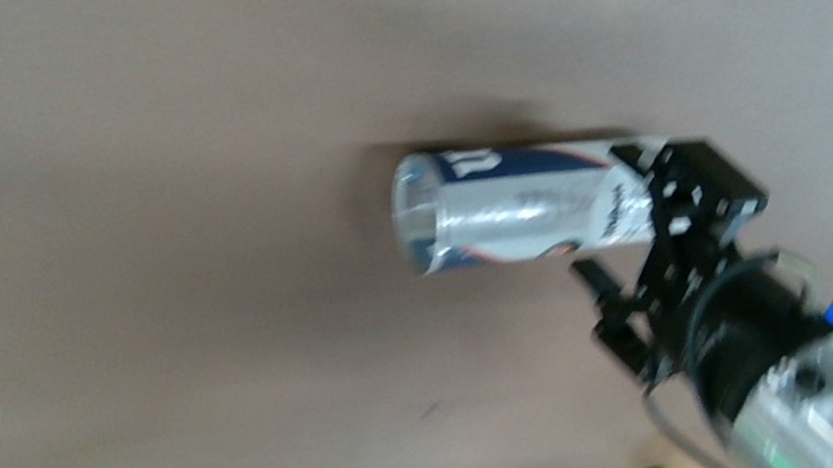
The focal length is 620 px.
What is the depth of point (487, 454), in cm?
59.0
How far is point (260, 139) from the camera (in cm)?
35.8
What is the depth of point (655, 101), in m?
0.457
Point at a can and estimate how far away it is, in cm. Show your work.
Location: (482, 205)
Opposite edges: (527, 148), (535, 258)
Span in pixels = √((535 − 527)² + (258 − 148)²) = 110 px
Physical span ≈ 6.9 cm
Distance = focal length × physical span ÷ span in pixels = 620 × 6.9 ÷ 110 = 38.9 cm
